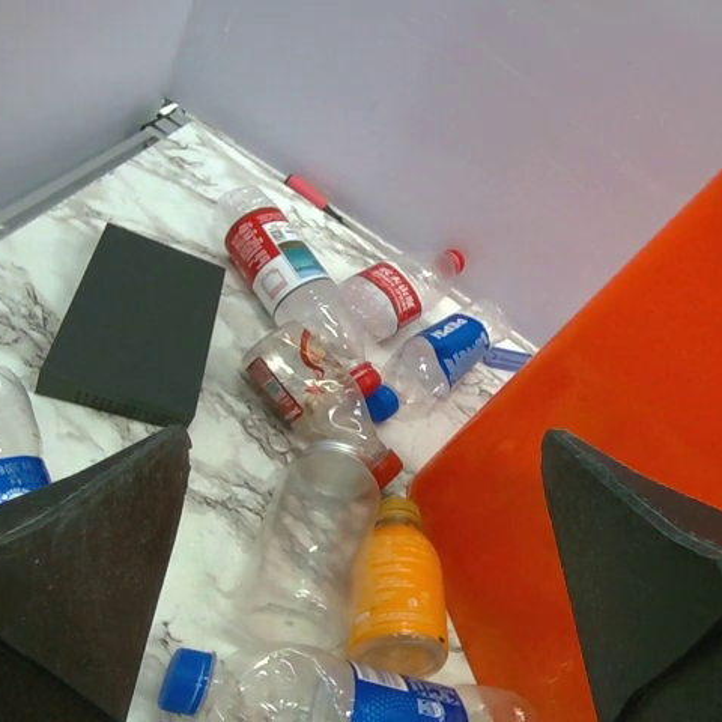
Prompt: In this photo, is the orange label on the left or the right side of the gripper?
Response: right

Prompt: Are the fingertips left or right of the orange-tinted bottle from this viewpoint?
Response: left

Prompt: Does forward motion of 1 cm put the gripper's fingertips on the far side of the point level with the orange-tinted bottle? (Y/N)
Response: N

